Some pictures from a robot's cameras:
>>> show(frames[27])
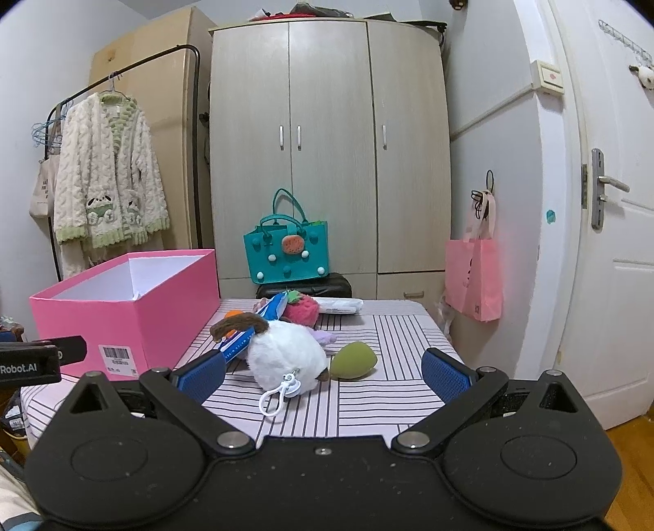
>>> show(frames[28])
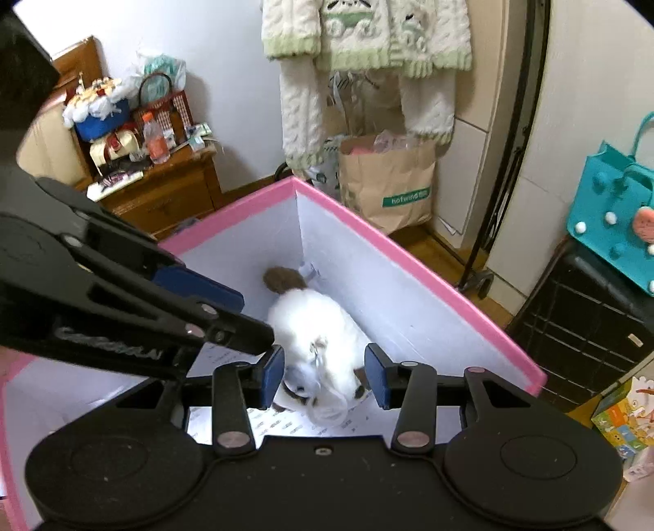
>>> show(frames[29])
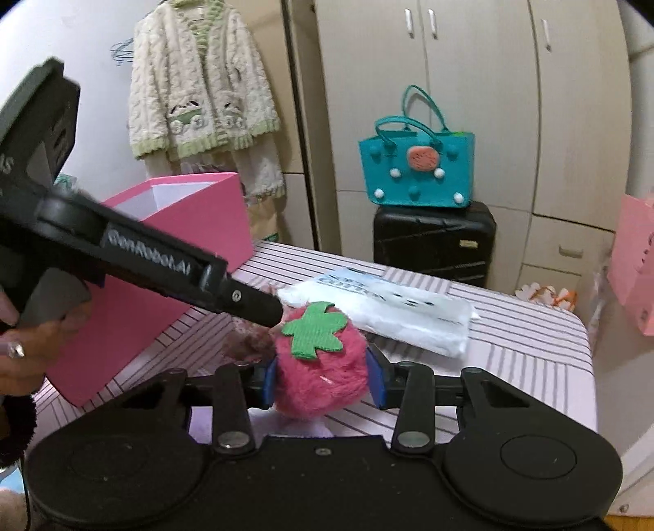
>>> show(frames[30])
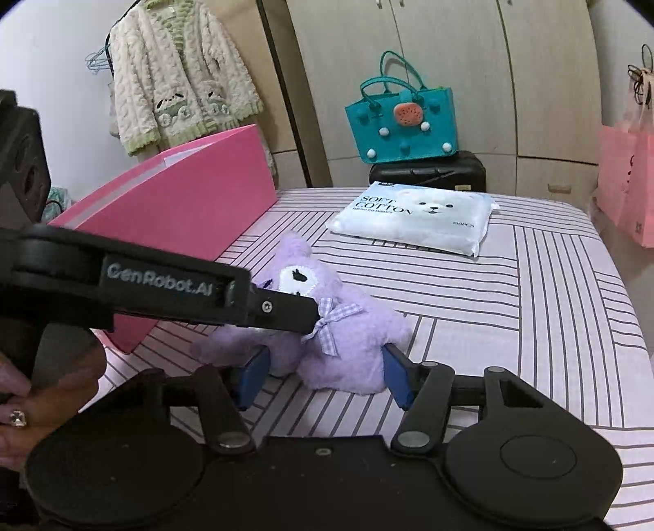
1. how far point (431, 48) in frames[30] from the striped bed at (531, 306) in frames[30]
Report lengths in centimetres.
95.5 cm
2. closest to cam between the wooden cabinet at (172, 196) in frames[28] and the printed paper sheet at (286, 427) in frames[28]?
The printed paper sheet
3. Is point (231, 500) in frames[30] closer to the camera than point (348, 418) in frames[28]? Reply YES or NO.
YES
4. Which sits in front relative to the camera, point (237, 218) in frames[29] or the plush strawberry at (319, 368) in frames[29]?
The plush strawberry at (319, 368) in frames[29]
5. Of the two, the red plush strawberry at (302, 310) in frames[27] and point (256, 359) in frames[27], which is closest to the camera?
Point (256, 359) in frames[27]
